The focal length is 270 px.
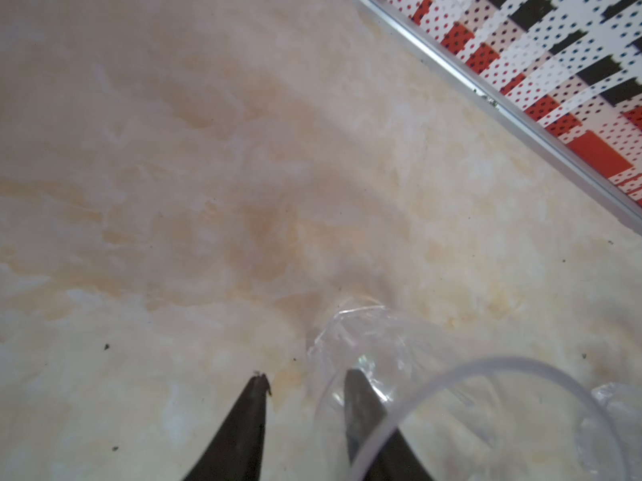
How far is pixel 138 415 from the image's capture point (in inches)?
4.77

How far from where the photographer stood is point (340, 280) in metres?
0.166

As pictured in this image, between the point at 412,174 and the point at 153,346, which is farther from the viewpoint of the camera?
the point at 412,174

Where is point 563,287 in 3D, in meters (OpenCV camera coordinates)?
(0.199, 0.036, 0.235)

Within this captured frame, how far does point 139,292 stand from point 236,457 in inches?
3.91

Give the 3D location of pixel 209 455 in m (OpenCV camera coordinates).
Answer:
(-0.025, 0.046, 0.060)

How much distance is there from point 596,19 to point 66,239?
0.367 meters

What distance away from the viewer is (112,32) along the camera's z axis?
13.9 cm

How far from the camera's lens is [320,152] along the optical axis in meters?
0.173

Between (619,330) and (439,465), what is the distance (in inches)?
8.30

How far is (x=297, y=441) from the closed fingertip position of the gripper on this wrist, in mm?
71

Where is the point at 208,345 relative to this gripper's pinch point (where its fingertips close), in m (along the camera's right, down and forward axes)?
(-0.052, 0.001, 0.040)

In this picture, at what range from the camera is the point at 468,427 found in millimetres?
181

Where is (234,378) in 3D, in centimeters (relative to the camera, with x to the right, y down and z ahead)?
(-4.5, 6.7, 13.8)

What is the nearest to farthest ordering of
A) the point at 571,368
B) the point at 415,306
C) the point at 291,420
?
the point at 291,420, the point at 415,306, the point at 571,368

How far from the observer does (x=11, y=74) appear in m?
0.120

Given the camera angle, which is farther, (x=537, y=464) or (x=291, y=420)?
(x=537, y=464)

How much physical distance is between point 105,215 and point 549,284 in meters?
0.311

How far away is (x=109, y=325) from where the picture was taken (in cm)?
12.2

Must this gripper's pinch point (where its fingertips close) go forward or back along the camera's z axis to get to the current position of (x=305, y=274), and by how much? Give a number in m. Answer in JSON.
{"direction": "forward", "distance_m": 0.063}

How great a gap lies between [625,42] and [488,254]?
0.599 feet

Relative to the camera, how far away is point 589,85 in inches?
9.91

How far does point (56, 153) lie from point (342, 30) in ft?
0.618

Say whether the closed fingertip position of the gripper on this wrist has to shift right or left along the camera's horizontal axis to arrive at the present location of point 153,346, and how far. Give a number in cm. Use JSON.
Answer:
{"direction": "left", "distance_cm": 7.6}

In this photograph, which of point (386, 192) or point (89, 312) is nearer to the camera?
point (89, 312)

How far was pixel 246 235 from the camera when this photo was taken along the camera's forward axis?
0.150 metres

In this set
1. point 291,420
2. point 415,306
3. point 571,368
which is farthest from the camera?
point 571,368
